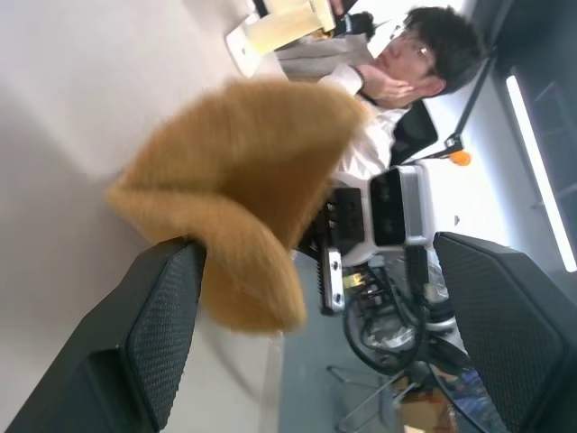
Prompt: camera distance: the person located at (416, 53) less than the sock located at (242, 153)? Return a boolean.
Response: false

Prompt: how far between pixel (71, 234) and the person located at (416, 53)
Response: 957 millimetres

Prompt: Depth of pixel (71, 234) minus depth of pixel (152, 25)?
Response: -97 millimetres

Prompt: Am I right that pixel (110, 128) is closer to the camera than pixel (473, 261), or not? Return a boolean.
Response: false

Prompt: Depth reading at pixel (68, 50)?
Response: 141 millimetres

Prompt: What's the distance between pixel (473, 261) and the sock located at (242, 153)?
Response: 73 millimetres

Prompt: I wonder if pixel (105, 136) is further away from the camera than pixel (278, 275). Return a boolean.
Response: true

